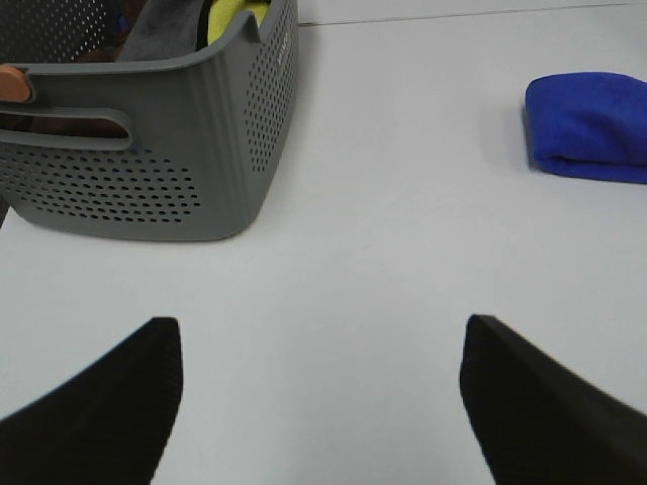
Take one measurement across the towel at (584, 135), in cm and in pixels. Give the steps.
Real span ≈ 10.9 cm
Endpoints: (584, 72), (584, 178)
Span in the image = 178 − 72 = 106 px
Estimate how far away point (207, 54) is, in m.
0.31
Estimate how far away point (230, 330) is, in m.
0.40
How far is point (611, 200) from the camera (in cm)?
46.9
